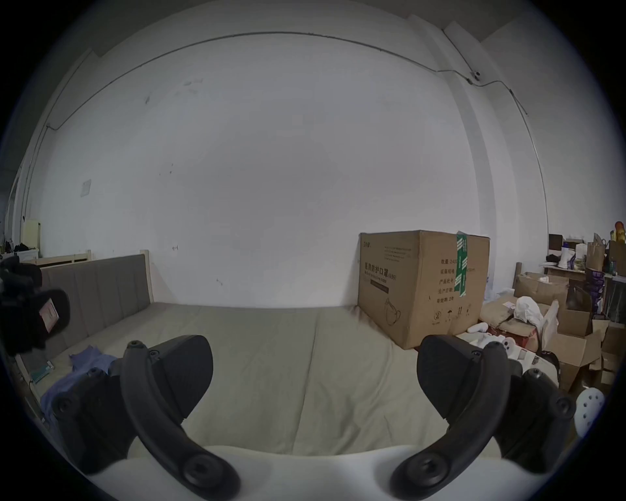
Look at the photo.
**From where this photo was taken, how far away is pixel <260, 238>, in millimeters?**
1125 millimeters.

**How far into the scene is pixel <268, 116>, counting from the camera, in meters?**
1.08 meters.

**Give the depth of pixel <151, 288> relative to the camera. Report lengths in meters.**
1.00 meters.

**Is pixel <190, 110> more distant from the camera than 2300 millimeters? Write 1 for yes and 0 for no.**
0

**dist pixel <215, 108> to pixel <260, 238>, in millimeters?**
1097 millimeters.

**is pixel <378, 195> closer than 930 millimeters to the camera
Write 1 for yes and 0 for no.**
0

